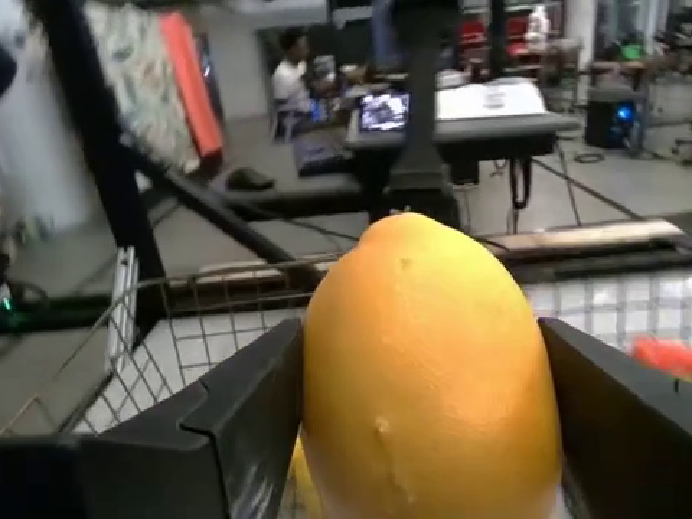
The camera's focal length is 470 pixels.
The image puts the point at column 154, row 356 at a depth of 22 in.
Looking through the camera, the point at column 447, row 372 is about 3 in away.
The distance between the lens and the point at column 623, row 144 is 159 in.
